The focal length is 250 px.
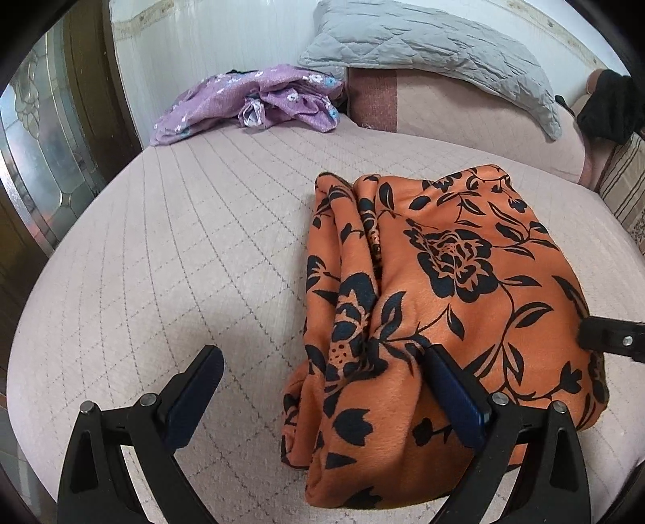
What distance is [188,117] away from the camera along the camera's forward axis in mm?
368

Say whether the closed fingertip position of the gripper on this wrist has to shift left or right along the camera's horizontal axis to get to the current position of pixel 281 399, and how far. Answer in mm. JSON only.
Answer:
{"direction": "left", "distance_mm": 23}

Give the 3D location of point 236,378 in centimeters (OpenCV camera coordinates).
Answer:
(-5.3, 6.3, 13.9)

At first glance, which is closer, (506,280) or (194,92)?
(506,280)

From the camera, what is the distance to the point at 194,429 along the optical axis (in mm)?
72

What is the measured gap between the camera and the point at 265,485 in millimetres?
96

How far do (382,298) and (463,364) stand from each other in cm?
5.1

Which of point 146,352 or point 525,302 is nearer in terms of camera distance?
point 525,302

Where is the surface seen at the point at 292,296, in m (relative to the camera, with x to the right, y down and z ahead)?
(-0.022, 0.015, 0.179)

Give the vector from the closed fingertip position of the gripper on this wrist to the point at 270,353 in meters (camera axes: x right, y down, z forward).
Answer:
(-0.033, 0.014, 0.020)

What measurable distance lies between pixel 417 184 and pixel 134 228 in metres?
0.329

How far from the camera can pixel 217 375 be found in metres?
0.102

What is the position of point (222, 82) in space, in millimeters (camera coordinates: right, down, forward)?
(-276, -539, 486)

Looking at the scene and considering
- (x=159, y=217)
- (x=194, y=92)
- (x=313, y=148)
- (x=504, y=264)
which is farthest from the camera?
(x=194, y=92)

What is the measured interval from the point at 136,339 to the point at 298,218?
0.604 ft

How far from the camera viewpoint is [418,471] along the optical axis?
0.219 ft

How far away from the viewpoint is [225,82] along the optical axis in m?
0.484

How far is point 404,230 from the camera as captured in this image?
142 mm

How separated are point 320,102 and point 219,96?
18.9cm

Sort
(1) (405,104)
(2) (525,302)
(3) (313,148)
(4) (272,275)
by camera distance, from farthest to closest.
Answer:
(1) (405,104) → (3) (313,148) → (4) (272,275) → (2) (525,302)

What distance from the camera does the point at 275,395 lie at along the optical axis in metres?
0.133

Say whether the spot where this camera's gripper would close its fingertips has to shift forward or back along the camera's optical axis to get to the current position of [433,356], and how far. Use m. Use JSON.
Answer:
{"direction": "back", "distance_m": 0.038}

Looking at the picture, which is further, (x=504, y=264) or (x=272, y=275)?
(x=272, y=275)

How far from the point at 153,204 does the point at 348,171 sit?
0.269 meters

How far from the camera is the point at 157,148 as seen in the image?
41.4 cm

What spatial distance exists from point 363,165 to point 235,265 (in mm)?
224

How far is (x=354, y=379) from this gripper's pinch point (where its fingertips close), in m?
0.047
